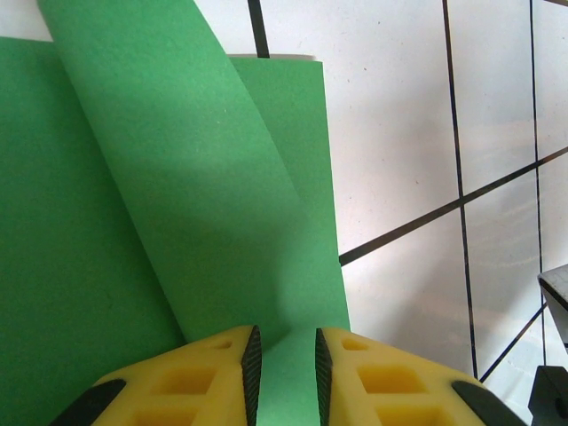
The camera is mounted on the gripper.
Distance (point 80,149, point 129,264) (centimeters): 2.5
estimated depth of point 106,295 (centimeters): 7.0
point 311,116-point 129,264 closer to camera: point 129,264
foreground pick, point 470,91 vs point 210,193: point 210,193
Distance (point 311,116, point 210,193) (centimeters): 4.0
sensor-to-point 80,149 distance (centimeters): 6.6
